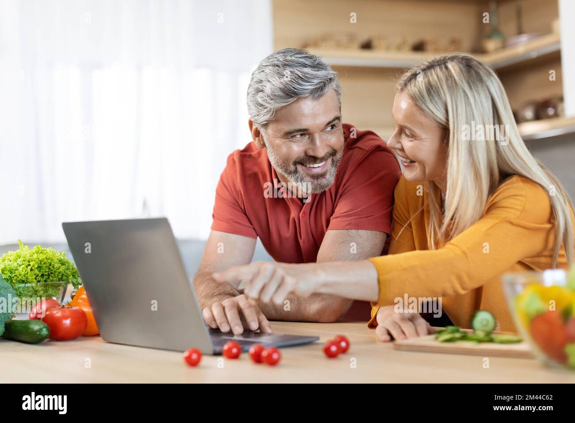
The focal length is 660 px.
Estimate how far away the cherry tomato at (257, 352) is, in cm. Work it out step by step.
Edge pixels: (256, 344), (256, 363)
Physical size ~ 2.8 cm
Apparent size = 363 - 344 = 19 px
Distance = focal length * physical size / apparent size = 660 * 2.8 / 19 = 97.3 cm
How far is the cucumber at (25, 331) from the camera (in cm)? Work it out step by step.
Edge pixels: (3, 333), (49, 333)
Physical size ~ 8.5 cm
Apparent size = 49 - 3 = 46 px
Distance = focal length * physical size / apparent size = 660 * 8.5 / 46 = 122.0 cm
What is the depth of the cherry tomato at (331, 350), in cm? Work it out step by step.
Edge pixels: (331, 340), (331, 358)
Physical size ~ 2.7 cm
Apparent size = 358 - 340 = 18 px
Distance = focal length * physical size / apparent size = 660 * 2.7 / 18 = 99.0 cm
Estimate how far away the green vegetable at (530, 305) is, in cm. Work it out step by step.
Edge pixels: (518, 313), (542, 300)
Physical size ~ 3.1 cm
Apparent size = sqrt((542 - 518)**2 + (313 - 300)**2) = 27 px
Distance = focal length * physical size / apparent size = 660 * 3.1 / 27 = 75.8 cm
